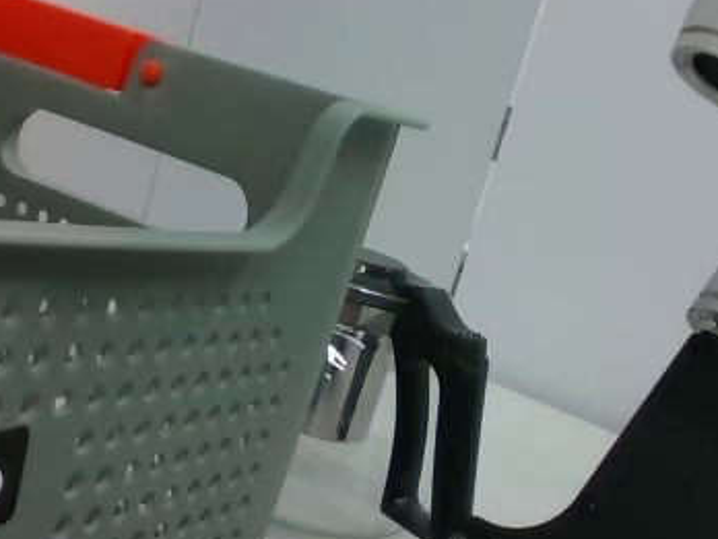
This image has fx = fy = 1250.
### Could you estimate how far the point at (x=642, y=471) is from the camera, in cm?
About 30.1 cm from the camera.

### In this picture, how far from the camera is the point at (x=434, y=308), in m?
About 0.539 m from the camera.

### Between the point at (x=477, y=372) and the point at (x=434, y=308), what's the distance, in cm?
roughly 3.4 cm

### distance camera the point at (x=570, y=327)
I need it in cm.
Roughly 94.6 cm from the viewpoint.

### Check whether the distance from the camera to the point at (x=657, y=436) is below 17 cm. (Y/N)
N

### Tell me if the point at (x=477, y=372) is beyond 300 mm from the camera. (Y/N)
Y

